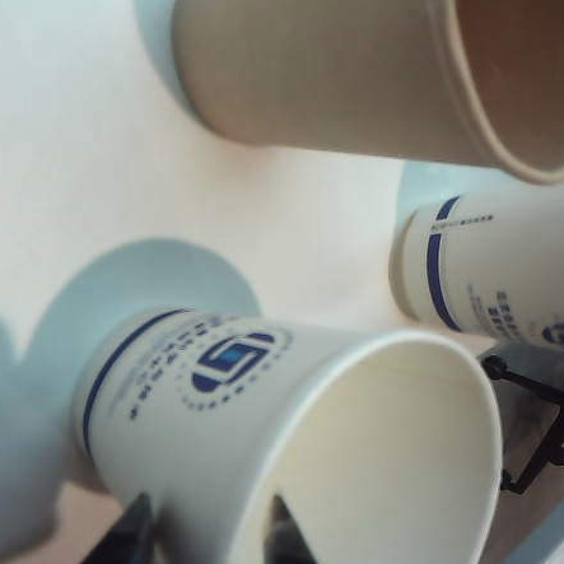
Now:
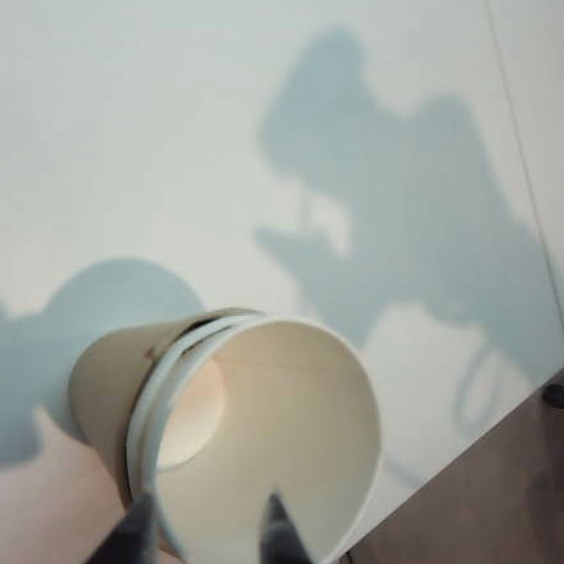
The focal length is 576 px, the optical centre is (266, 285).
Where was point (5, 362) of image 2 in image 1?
out of view
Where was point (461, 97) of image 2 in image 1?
out of view
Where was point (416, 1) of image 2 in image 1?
out of view
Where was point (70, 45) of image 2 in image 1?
out of view
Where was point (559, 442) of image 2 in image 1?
hidden
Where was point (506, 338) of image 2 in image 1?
out of view
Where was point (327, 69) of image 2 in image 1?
out of view
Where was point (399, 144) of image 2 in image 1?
out of view
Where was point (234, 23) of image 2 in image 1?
out of view
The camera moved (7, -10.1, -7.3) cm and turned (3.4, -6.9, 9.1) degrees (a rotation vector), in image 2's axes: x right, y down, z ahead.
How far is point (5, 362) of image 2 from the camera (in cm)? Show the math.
In image 1: out of view, so can't triangulate
Depth by eye ≈ 22.5 cm
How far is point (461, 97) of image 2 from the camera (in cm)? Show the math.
In image 1: out of view, so can't triangulate
Depth by eye ≈ 36.5 cm
